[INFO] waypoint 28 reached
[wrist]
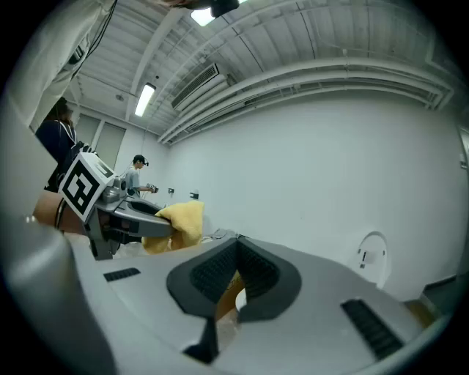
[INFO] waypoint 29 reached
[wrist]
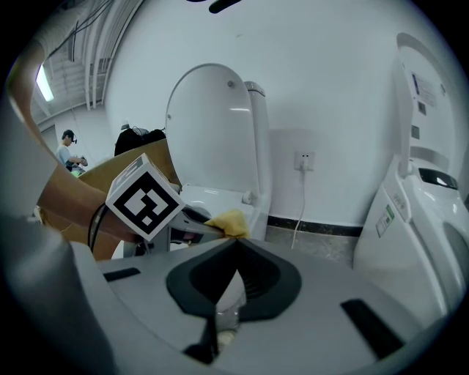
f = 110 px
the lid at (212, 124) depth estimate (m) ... 0.27
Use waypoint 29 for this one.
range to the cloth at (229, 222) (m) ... 0.21
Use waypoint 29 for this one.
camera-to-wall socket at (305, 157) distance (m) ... 0.42
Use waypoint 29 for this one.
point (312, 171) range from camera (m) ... 0.44
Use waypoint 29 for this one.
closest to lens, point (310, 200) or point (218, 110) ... point (218, 110)
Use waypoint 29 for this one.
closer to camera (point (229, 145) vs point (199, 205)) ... point (229, 145)
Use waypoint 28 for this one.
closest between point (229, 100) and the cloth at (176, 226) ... cloth at (176, 226)
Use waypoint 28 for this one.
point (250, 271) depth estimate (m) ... 0.08
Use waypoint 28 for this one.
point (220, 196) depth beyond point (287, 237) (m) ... 0.62
